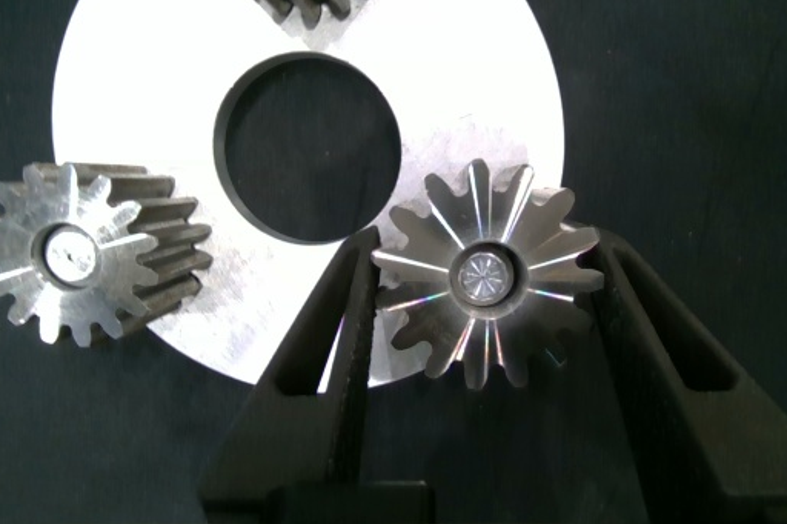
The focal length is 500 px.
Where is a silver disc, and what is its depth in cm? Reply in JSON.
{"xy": [163, 43], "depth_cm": 13.0}
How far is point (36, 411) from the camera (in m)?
0.156
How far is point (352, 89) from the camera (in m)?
0.137
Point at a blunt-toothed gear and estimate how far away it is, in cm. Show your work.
Position in the image: (96, 257)
Opposite edges: (88, 345), (95, 165)
Size in the image = sqrt((95 - 88)**2 + (345 - 165)**2) = 180 px
Real size ~ 4.1 cm
Depth = focal length * real size / size in the image = 500 * 4.1 / 180 = 11.4 cm
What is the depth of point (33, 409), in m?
0.156
